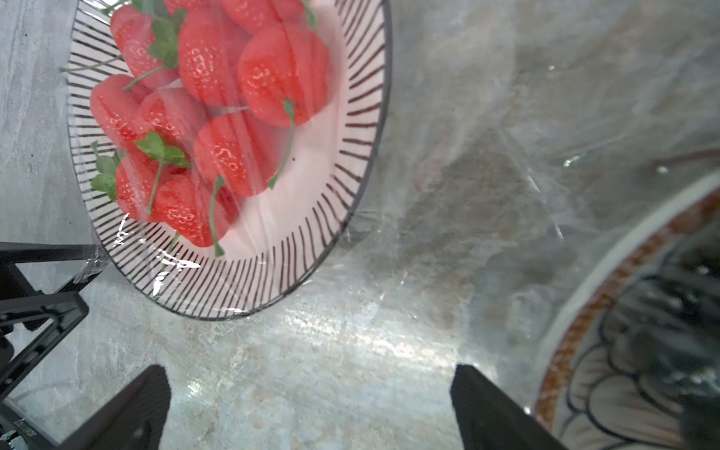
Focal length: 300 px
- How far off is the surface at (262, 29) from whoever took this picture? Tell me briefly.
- In this image, the depth of the surface at (262, 29) is roughly 0.120 meters.
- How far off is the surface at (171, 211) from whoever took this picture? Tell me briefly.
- In this image, the depth of the surface at (171, 211) is roughly 0.143 meters.
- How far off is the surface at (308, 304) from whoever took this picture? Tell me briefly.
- In this image, the depth of the surface at (308, 304) is roughly 0.167 meters.
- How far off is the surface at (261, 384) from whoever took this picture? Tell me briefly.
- In this image, the depth of the surface at (261, 384) is roughly 0.183 meters.
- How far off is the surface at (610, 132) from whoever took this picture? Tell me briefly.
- In this image, the depth of the surface at (610, 132) is roughly 0.121 meters.
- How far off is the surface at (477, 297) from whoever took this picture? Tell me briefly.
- In this image, the depth of the surface at (477, 297) is roughly 0.140 meters.
